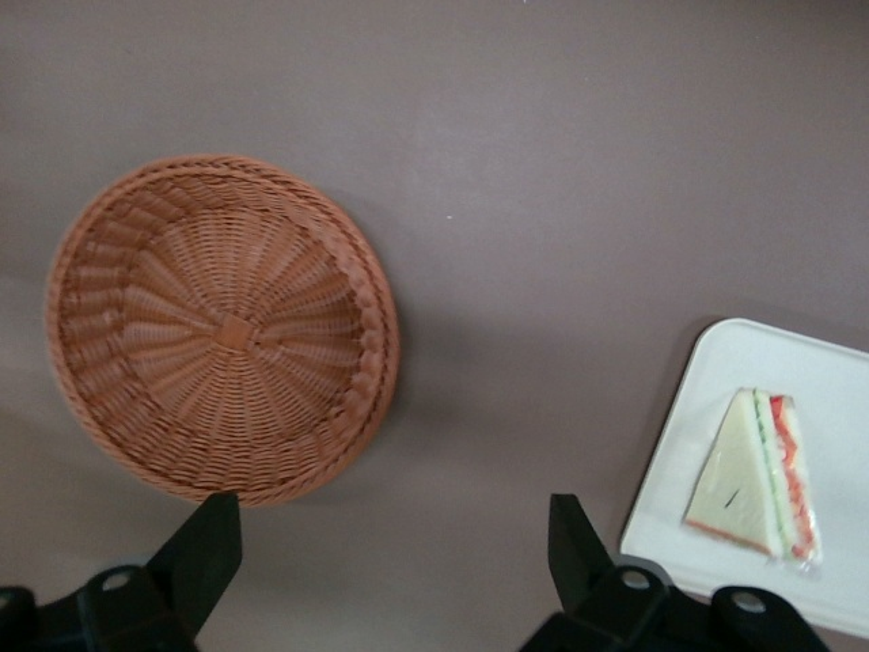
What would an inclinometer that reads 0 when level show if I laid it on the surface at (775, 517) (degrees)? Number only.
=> 47
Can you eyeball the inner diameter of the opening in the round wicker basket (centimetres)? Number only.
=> 27.6
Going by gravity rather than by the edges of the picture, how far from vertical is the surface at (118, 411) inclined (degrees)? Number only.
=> 30
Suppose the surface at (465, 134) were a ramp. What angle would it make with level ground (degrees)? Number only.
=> 0
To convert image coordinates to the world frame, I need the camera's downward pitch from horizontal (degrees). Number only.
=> 80
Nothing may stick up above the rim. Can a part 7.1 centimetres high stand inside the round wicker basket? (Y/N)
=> N.
